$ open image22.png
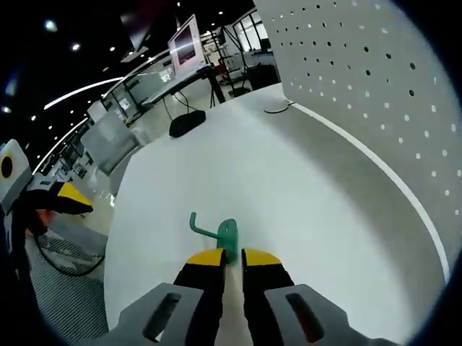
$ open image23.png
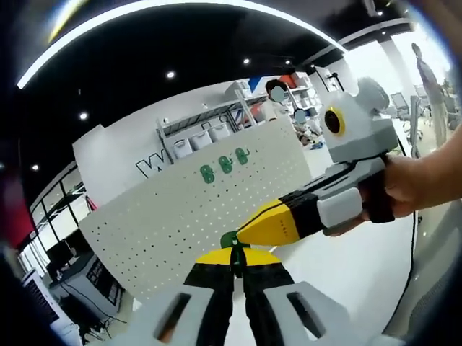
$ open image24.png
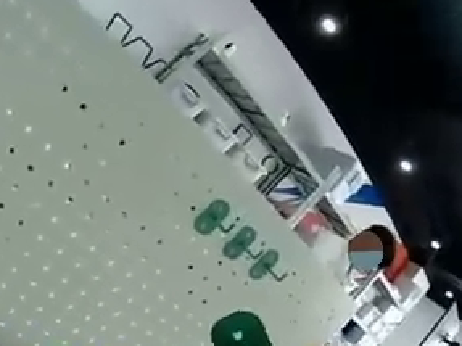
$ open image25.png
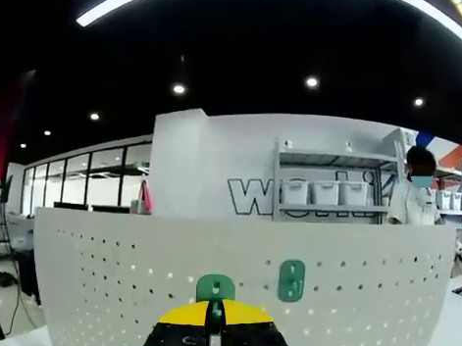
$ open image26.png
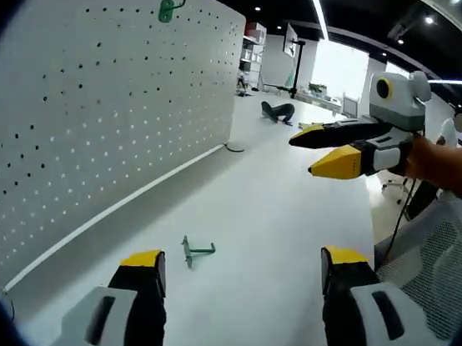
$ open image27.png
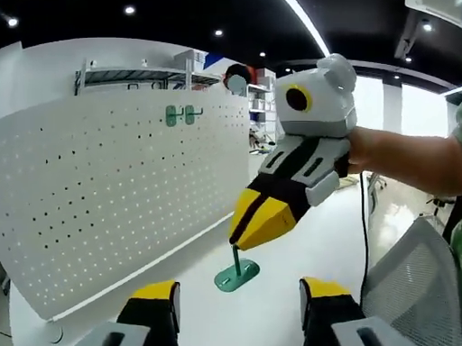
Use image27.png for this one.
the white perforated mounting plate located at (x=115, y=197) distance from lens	29.9cm
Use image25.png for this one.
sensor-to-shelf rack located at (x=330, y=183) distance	194.5cm
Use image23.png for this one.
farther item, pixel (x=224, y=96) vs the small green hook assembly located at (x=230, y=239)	pixel (x=224, y=96)
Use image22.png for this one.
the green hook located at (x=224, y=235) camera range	12.9cm
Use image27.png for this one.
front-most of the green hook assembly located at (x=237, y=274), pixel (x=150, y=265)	the green hook assembly located at (x=237, y=274)
